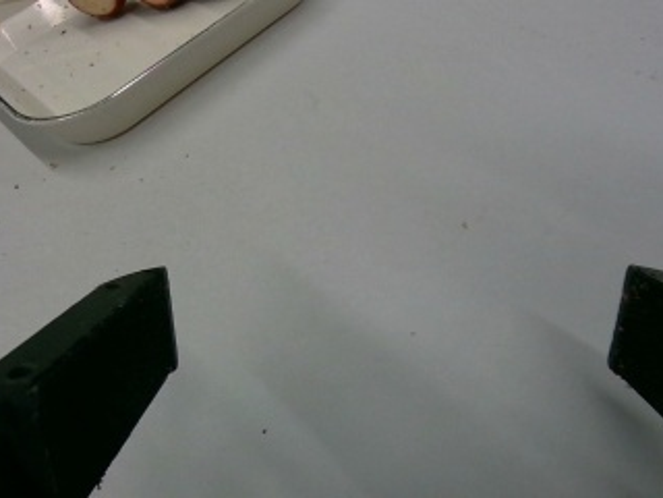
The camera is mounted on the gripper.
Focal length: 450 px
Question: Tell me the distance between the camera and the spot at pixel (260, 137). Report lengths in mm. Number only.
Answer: 164

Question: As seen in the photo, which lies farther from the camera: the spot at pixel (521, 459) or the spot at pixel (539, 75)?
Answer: spot at pixel (539, 75)

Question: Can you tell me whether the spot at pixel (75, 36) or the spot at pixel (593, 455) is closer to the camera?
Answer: spot at pixel (593, 455)

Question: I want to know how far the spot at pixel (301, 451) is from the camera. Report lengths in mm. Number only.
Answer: 105

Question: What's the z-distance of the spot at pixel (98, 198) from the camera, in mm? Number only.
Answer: 163

